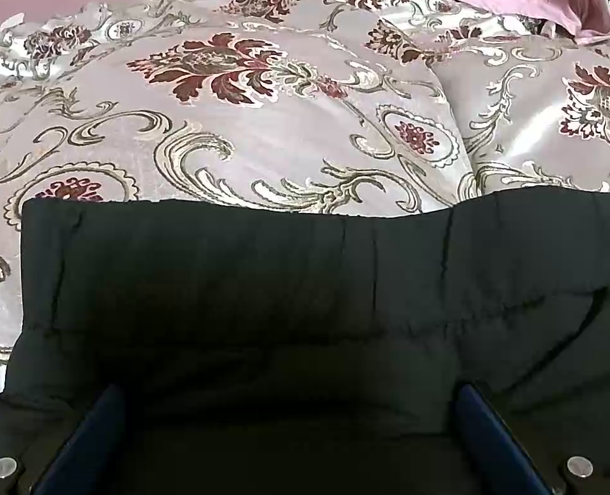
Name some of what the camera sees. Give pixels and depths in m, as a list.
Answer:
- floral satin cover [236,137]: 0.228 m
- large black garment [299,289]: 0.124 m

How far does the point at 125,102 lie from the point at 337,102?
0.162 meters

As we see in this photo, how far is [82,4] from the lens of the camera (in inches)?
32.20

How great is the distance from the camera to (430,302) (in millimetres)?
131

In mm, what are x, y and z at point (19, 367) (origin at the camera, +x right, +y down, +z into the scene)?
(-91, 37, 96)

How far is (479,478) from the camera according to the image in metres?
0.083

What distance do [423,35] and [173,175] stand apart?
2.039 feet

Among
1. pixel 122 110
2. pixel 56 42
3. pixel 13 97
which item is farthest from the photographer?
pixel 56 42

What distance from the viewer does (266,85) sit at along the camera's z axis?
11.19 inches

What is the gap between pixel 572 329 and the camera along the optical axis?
128 mm

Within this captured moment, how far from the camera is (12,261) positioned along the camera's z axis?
0.456ft

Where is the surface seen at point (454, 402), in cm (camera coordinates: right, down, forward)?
(4.8, 4.9, 11.2)

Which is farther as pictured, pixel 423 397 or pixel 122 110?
pixel 122 110

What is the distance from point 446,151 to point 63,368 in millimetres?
325

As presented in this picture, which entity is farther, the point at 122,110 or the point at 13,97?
the point at 13,97

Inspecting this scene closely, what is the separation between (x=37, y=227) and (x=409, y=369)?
135 millimetres

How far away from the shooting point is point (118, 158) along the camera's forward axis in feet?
0.650

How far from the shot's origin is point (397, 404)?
0.113 meters
